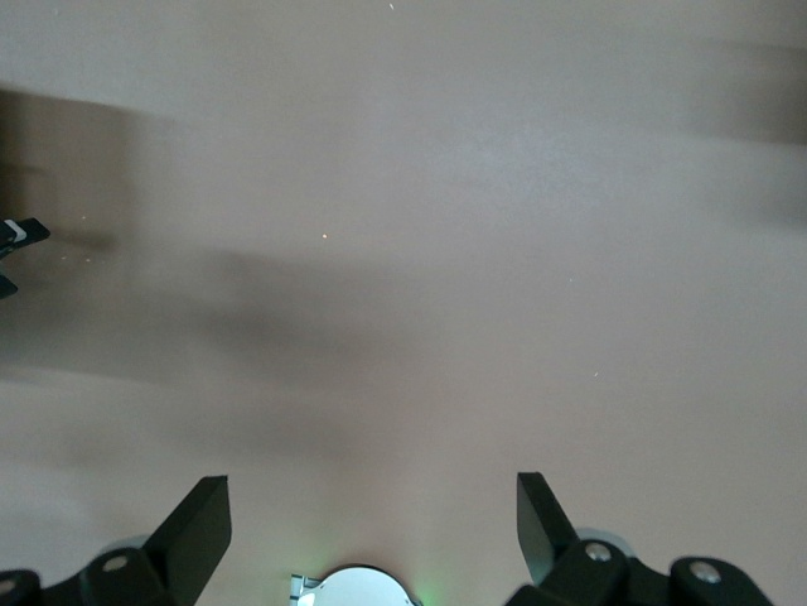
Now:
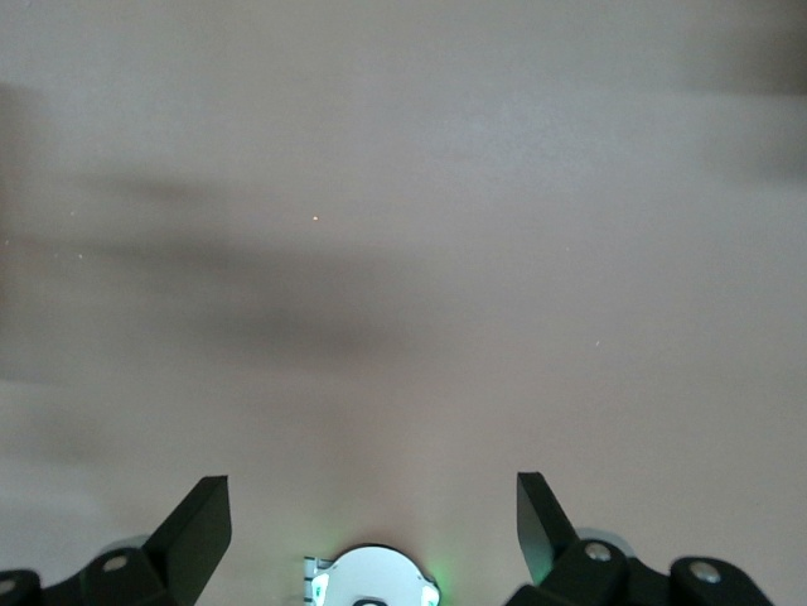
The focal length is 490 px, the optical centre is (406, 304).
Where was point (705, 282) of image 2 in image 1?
[704, 319]
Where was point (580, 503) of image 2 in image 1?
hidden
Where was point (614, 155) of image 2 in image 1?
[621, 192]
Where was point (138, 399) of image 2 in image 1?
[135, 406]
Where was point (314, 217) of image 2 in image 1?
[323, 235]
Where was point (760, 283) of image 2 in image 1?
[758, 324]
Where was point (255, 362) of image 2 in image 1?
[255, 375]
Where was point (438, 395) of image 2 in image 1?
[435, 418]
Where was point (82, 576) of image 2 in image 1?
on the gripper
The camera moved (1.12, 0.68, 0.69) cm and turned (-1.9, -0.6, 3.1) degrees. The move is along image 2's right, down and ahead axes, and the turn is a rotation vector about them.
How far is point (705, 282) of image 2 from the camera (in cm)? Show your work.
Same point in image 1: (704, 319)
Lens distortion: small
Corrected for the turn = (704, 319) rotated by (1.9, 0.6, -3.1) degrees = (711, 286)
Shift in x = 711 - 705 = 6 px, too small to triangulate
Depth: about 59.7 cm
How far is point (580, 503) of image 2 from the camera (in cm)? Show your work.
Same point in image 1: hidden, so can't triangulate
Depth: about 67.9 cm
